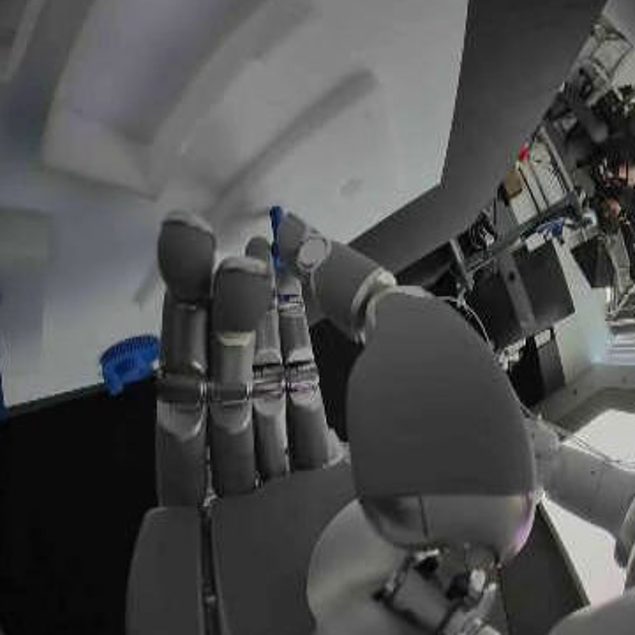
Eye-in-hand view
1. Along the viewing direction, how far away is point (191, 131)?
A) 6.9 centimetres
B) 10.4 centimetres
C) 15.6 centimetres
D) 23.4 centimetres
A)
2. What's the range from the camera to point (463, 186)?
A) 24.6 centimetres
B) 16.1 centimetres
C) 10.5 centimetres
A)
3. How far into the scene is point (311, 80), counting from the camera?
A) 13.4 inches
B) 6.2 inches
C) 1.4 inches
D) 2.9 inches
D)
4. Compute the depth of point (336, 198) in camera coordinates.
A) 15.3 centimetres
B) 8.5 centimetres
A)
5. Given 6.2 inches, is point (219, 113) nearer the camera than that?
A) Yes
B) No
A)
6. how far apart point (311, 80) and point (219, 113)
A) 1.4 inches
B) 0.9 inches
A)
